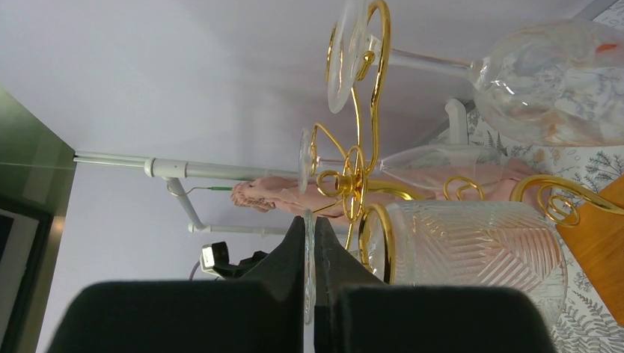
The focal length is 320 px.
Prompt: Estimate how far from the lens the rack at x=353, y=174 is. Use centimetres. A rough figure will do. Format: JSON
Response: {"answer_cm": 24}

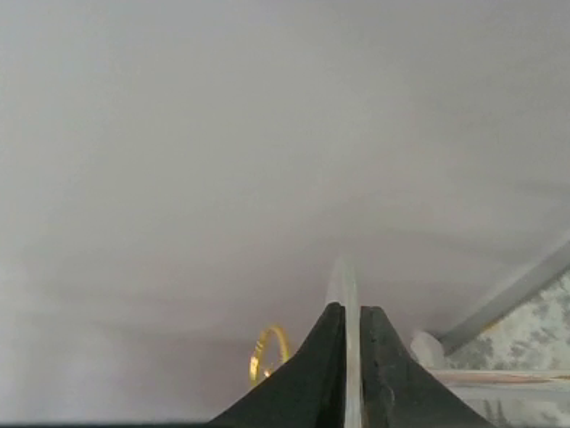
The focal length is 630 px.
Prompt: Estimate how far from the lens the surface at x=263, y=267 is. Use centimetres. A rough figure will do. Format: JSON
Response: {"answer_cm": 58}

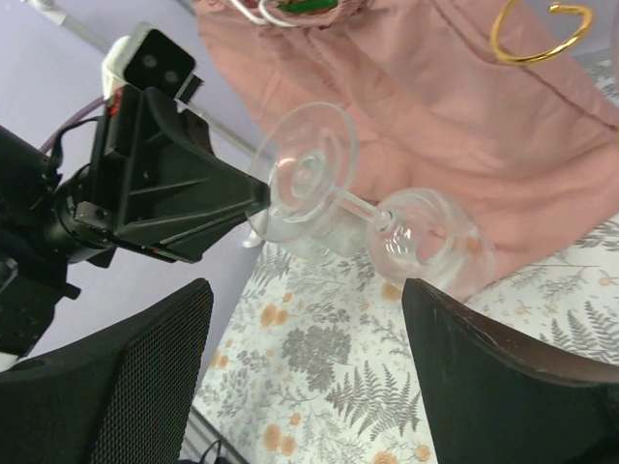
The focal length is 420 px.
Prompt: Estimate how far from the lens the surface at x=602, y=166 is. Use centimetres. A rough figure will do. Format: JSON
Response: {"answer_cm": 43}

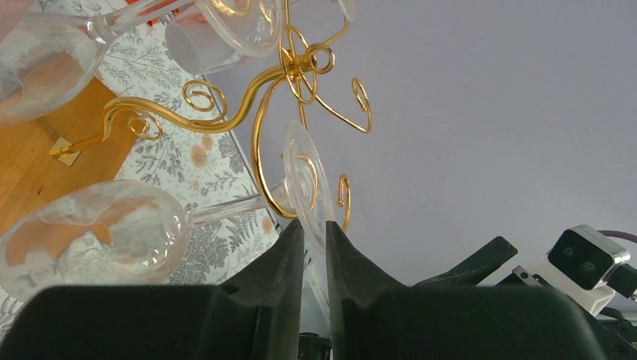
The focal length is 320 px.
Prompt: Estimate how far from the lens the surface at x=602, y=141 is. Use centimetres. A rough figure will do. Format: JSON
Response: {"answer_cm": 55}

